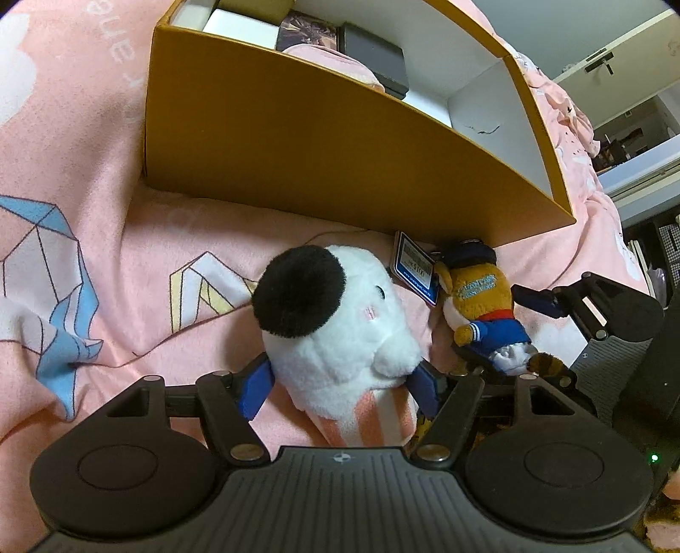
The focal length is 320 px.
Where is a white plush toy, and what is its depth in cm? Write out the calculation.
Location: (329, 312)
Endpoints: (299, 246), (361, 396)
Size in pixels = sqrt((361 - 299)**2 + (396 - 246)**2) = 162 px
True size ~ 6.6 cm
Depth = focal length * true size / size in pixels = 320 * 6.6 / 162 = 13.0 cm
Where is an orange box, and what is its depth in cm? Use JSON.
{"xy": [246, 123], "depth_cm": 11.3}
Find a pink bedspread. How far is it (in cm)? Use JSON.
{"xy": [123, 281], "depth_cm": 13.3}
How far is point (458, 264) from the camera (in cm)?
24.3
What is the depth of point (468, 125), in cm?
31.5
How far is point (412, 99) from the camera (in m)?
0.303
